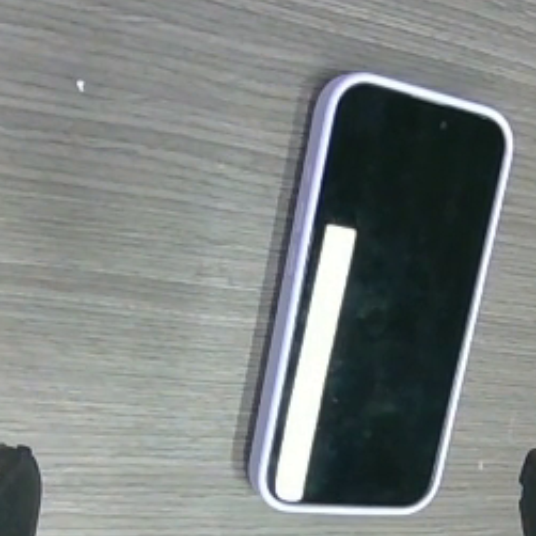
A ruler laid along the phone @ (406, 163) would read about 149 millimetres.
